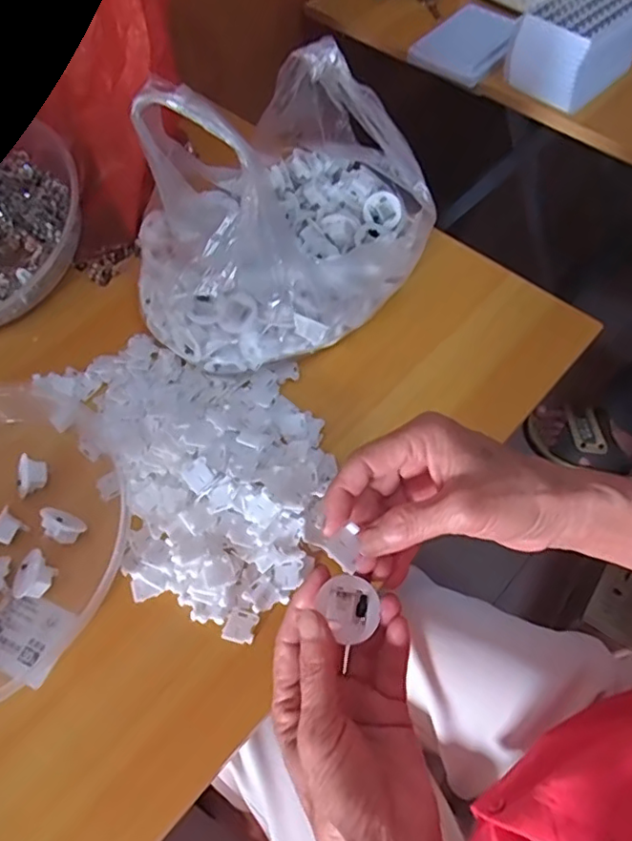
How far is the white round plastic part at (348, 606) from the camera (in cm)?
29.7
